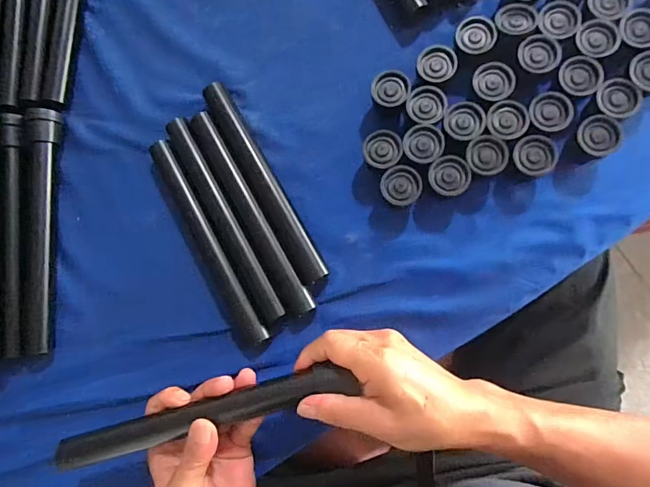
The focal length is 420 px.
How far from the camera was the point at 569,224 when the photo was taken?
0.385 metres

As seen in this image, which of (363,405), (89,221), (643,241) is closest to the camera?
(363,405)

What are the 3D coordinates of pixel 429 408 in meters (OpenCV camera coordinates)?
(0.072, 0.115, 0.293)

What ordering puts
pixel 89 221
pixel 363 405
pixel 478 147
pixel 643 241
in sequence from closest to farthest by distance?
pixel 363 405, pixel 478 147, pixel 89 221, pixel 643 241

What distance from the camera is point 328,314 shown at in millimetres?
390

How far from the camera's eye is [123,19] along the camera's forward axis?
17.51 inches

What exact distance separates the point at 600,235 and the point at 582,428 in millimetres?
170

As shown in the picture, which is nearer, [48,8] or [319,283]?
[319,283]

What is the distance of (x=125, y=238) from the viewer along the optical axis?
1.391 ft

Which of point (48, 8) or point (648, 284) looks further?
point (648, 284)

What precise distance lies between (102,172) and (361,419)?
35.0 centimetres

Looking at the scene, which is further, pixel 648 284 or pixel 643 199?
pixel 648 284

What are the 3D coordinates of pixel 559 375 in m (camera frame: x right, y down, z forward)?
(0.246, 0.140, 0.451)

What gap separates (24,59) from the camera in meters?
0.434

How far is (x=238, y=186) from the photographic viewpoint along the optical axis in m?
0.398

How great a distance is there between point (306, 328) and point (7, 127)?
0.362m

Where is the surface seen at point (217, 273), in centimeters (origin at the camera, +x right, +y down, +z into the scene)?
(-10.3, 2.8, 39.2)

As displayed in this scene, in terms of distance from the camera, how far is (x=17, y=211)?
0.405m

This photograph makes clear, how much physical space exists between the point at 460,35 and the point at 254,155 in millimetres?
218

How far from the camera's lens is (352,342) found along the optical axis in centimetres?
30.9

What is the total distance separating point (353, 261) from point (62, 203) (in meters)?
0.305

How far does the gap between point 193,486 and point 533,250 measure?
343 millimetres

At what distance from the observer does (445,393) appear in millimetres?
305
